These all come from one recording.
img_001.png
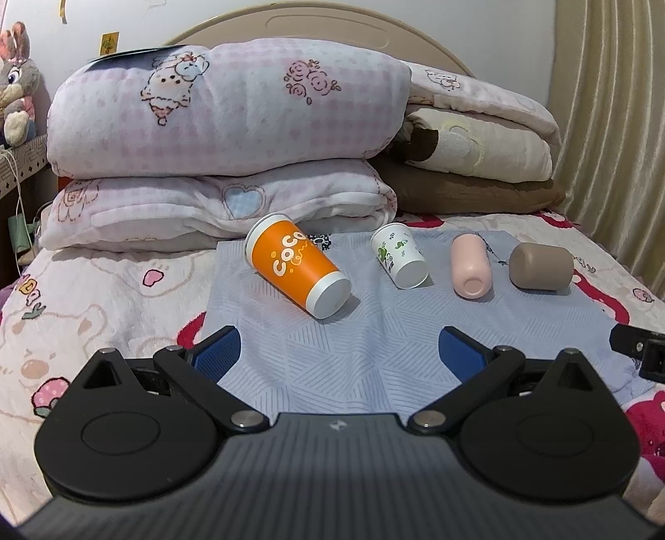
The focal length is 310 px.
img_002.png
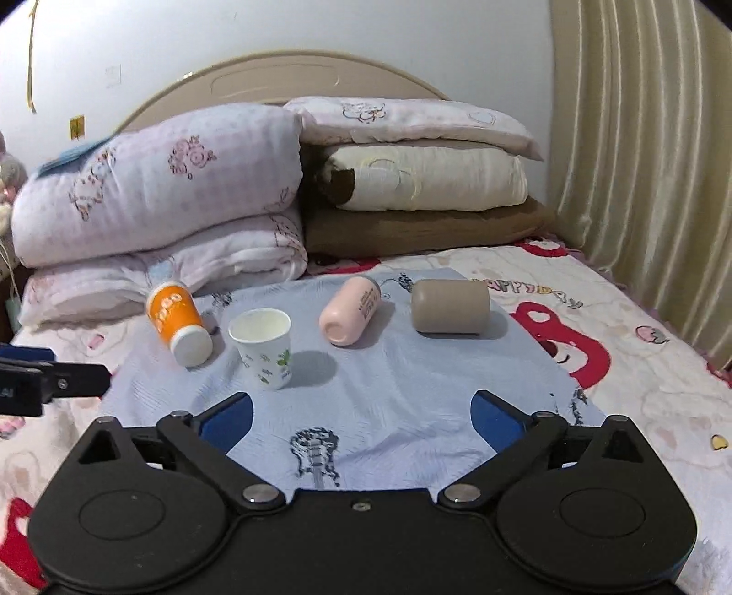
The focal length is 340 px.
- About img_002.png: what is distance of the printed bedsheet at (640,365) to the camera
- around 43.2 centimeters
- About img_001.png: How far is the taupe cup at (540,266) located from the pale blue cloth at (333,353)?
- around 35.3 centimeters
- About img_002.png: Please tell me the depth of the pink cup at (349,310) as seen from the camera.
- around 45.0 centimeters
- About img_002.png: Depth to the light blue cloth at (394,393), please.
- around 39.3 centimeters
